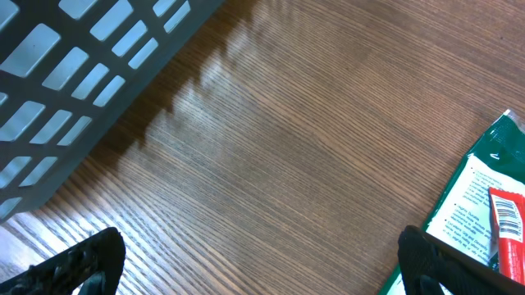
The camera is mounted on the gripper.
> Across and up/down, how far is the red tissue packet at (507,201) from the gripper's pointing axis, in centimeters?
Right 18.7 centimeters and down 5.3 centimeters.
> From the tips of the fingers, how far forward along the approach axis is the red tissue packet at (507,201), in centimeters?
9.3 centimeters.
